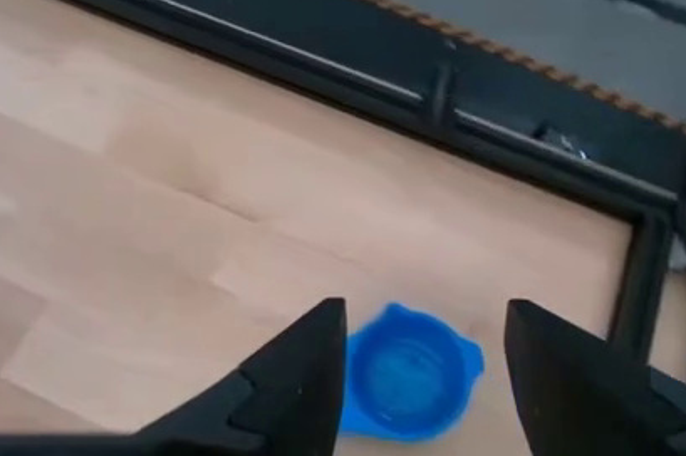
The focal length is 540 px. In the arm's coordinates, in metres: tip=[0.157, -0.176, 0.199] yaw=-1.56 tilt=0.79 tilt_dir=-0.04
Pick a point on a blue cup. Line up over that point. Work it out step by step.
Blue cup: at (410, 369)
Going straight down, the gripper lands at: (386, 410)
Offset right in the image ≈ 0.013 m
Offset up in the image ≈ 0.022 m
Image right, in the arm's axes = (cos(yaw), sin(yaw)) = (cos(-1.56), sin(-1.56)) = (0.011, -1.000)
Image up, in the arm's axes = (-sin(yaw), cos(yaw)) = (1.000, 0.011)
Move = offset right × image right + offset up × image up = 0.013 × (0.011, -1.000) + 0.022 × (1.000, 0.011) = (0.022, -0.013) m
Target = tip + move = (0.157, -0.176) + (0.022, -0.013) = (0.179, -0.189) m
Distance to move = √(0.022² + (-0.013)²) = 0.026 m
Lined up to begin with (within 0.02 m)? 0.026 ≥ 0.02, so no
